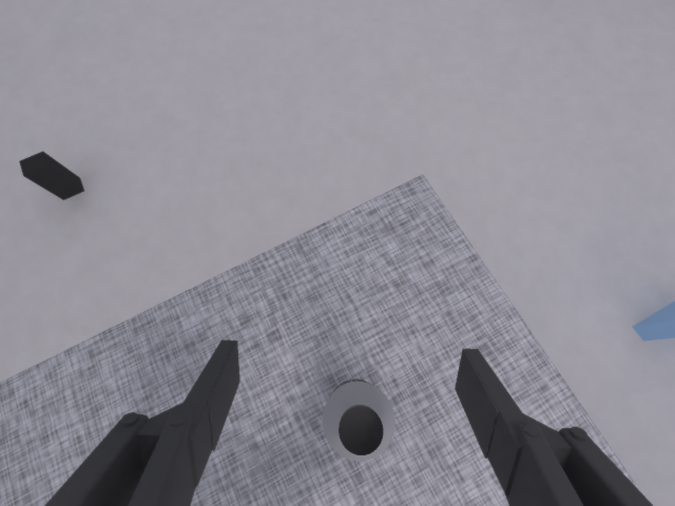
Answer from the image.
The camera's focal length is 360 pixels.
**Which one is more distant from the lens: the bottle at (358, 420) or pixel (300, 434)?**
pixel (300, 434)

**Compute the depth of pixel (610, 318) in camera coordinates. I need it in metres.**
1.294

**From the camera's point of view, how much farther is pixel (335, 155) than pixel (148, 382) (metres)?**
1.118

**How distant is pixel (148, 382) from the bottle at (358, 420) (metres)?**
0.291

